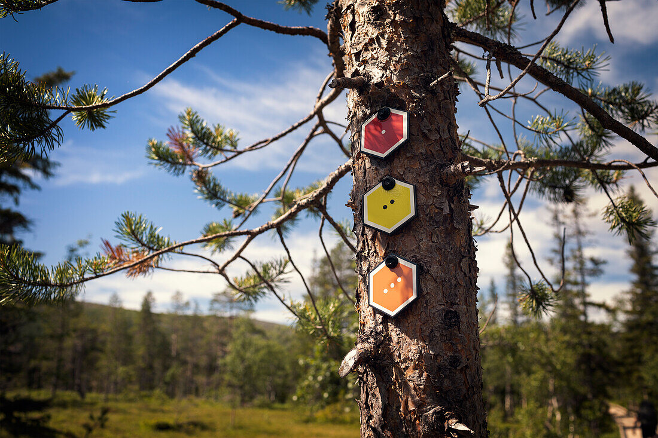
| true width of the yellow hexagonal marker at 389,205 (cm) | 8.0 |
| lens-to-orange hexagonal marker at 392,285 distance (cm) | 65.0 |
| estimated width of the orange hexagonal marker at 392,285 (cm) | 8.3 |
